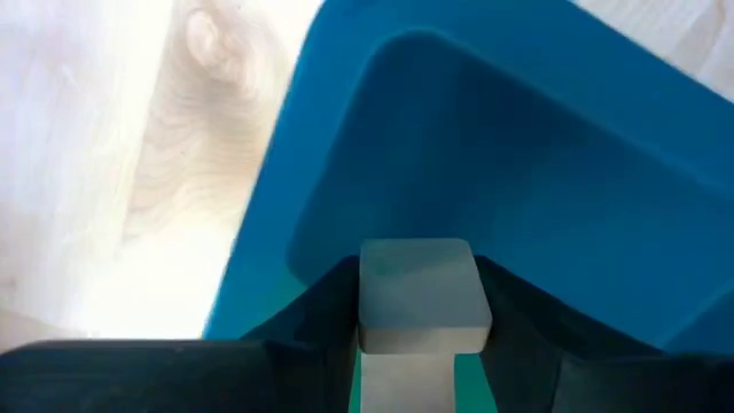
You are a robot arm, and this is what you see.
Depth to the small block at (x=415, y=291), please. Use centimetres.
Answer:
Around 8.8 cm
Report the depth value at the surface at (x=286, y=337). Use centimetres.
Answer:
Around 6.0 cm
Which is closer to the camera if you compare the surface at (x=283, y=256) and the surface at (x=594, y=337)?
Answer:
The surface at (x=594, y=337)
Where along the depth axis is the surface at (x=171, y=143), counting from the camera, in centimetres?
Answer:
Around 13.1 cm
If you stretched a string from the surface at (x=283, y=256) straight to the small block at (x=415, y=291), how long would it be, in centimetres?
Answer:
Around 7.8 cm
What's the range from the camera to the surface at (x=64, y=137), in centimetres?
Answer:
Around 13.2 cm
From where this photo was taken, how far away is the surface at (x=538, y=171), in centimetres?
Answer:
Around 13.0 cm
